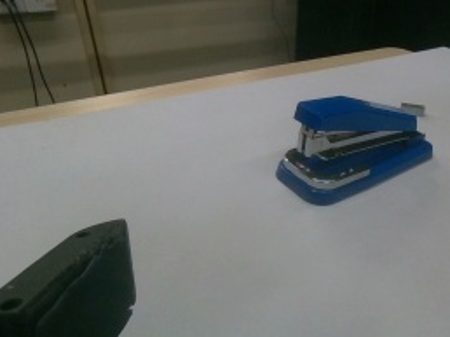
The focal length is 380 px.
Is the blue stapler more than 20 centimetres wide? Return JSON.
Answer:
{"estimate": false}
Give the horizontal direction the blue stapler has to move in to be centred in the image. Return JSON.
Answer:
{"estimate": "left"}
Which way, right or left, should the blue top cover located at (339, 112) be shifted to be centred horizontally in the image? Return JSON.
Answer:
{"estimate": "left"}
